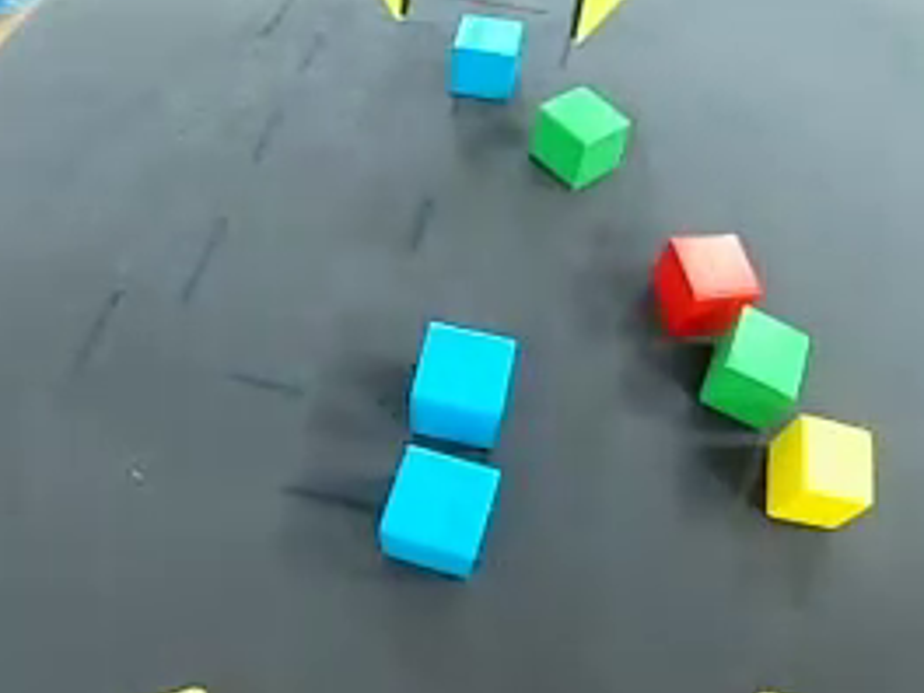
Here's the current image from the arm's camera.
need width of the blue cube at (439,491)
30mm wide.
